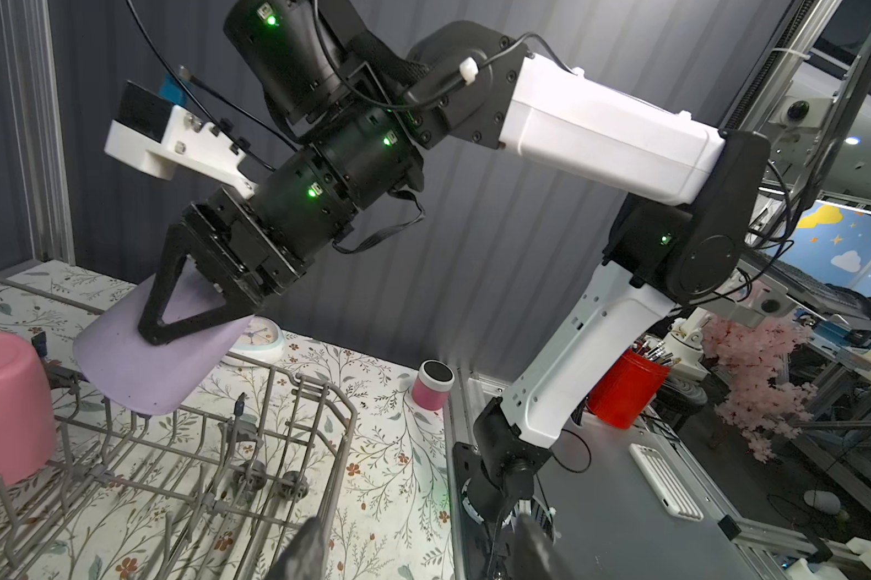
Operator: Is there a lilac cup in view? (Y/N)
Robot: Y.
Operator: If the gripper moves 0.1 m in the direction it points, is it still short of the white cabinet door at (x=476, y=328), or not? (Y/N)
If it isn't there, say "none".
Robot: none
